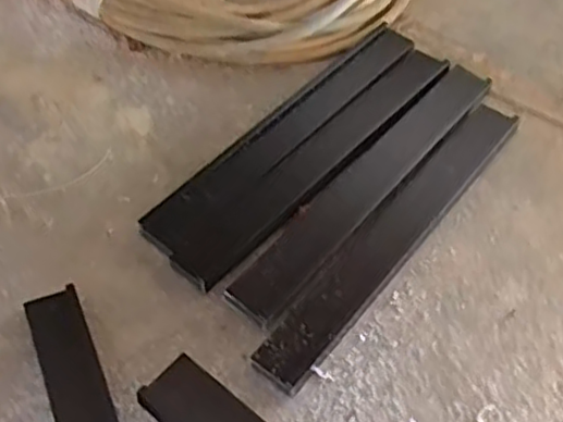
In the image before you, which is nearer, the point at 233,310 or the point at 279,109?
the point at 233,310

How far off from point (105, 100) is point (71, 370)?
31.2cm

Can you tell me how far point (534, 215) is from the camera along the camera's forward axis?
732 mm

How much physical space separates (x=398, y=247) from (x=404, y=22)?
313 millimetres

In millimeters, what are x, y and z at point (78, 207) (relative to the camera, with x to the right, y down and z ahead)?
(-187, -4, 697)

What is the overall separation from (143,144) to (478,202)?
32.9cm

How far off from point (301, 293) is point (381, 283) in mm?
72

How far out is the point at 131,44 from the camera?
828 millimetres

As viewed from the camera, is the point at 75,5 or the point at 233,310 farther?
the point at 75,5

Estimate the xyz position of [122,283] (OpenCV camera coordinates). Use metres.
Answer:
(-0.137, 0.062, 0.654)

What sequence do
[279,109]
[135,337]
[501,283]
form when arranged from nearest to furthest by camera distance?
[135,337] → [501,283] → [279,109]

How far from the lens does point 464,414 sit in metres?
0.607

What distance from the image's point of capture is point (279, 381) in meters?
0.610

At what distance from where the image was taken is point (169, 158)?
739mm

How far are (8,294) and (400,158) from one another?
1.251 feet

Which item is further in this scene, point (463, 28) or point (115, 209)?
point (463, 28)

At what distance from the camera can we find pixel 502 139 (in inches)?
30.32

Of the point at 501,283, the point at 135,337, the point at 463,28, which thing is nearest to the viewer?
the point at 135,337

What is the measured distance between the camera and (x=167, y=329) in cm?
63.3

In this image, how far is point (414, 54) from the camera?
830 mm

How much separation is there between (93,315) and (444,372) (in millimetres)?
294

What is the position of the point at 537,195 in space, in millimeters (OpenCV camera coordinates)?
(245, -15, 742)

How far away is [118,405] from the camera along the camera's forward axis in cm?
58.0
